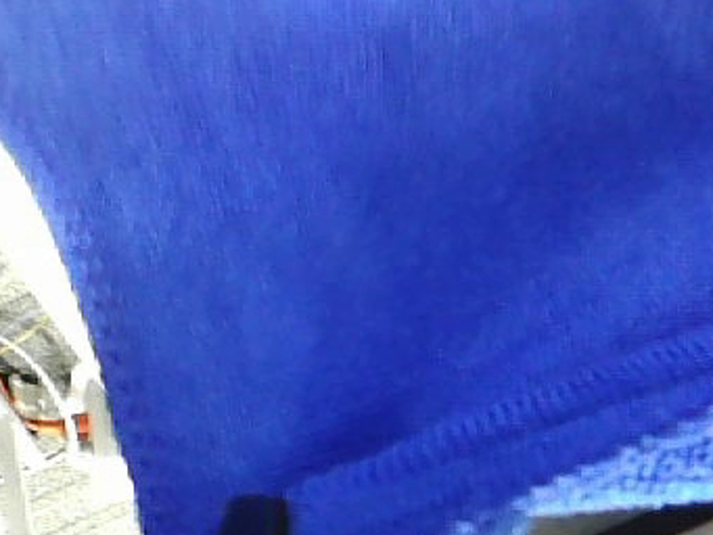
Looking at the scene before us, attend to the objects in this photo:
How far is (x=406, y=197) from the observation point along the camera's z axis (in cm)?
13.3

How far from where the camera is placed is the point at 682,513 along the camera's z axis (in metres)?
0.352

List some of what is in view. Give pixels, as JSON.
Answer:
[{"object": "towel", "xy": [461, 161]}]

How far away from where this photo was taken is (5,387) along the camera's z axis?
1.323 m

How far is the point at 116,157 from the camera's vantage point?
125 mm

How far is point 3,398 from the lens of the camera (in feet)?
4.335

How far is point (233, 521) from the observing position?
107mm

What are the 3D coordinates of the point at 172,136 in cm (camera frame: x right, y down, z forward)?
(-2.3, -1.6, 12.6)

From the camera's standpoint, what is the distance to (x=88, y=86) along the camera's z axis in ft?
0.398

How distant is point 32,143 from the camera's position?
12.2cm
